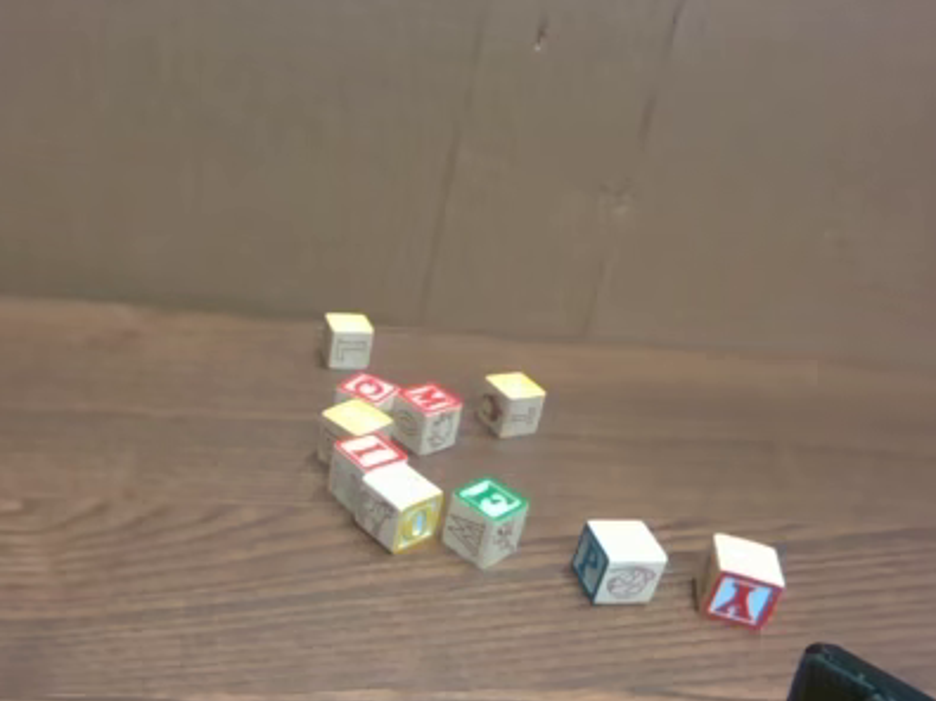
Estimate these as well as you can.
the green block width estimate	39 mm
